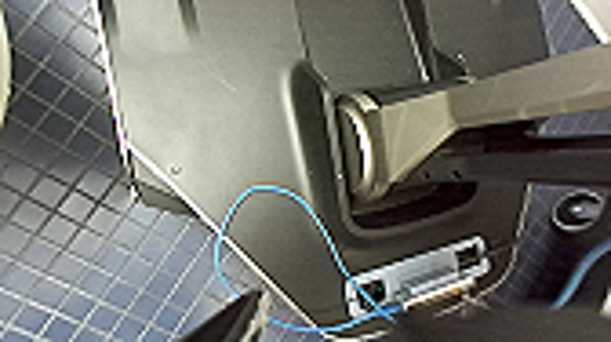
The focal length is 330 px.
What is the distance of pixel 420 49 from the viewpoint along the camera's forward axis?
47.4 centimetres

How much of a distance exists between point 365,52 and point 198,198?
0.986ft

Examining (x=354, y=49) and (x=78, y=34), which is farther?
(x=78, y=34)

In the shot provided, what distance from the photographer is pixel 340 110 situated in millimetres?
358

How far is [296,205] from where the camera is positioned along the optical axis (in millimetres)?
382

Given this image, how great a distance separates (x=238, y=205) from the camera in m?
0.363

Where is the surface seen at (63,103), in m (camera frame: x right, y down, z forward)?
(-0.412, -0.133, 0.562)

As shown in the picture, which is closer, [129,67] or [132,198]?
[129,67]

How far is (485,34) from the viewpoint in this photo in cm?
48.6

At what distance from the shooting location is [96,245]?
0.594 metres

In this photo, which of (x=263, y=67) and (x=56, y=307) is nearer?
(x=263, y=67)

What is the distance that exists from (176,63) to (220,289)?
0.471 metres

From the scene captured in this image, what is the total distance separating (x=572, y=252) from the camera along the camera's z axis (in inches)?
37.36

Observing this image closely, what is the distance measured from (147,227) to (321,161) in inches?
16.32

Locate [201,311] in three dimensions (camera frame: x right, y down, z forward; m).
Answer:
(-0.203, 0.267, 0.665)

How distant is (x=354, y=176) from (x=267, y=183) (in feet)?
0.326

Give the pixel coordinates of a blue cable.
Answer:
(270, 191)

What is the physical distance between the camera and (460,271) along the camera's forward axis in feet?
1.449
